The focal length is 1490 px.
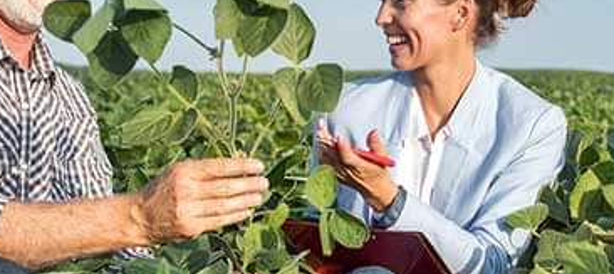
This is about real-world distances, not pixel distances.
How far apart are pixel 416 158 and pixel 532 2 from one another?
82cm

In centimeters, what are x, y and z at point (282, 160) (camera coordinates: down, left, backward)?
(5, 5, -293)

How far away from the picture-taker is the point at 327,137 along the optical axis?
349 centimetres

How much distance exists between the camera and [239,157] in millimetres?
2666

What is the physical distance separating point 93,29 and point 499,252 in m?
1.62

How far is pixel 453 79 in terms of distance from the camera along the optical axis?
13.9ft

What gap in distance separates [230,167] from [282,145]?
3.61 m

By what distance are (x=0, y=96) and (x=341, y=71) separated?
126 cm

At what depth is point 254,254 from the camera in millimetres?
2773

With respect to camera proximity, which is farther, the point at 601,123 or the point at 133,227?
the point at 601,123

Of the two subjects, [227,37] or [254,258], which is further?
[254,258]

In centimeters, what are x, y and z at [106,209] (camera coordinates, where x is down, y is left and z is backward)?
(14, 38, -286)

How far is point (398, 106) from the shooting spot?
4.22 meters

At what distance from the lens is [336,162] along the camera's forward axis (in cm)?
334

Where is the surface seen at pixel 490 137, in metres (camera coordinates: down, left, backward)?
(0.00, -0.50, -4.04)

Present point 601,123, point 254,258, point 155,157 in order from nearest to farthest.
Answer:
point 254,258 < point 155,157 < point 601,123

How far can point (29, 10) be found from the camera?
3582mm

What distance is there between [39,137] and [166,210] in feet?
3.15

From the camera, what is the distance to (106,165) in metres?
3.93

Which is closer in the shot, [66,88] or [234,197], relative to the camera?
[234,197]

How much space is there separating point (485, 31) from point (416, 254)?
1465 mm

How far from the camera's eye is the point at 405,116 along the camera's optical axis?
4187 mm

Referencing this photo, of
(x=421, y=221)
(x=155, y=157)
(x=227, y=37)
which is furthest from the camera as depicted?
(x=155, y=157)
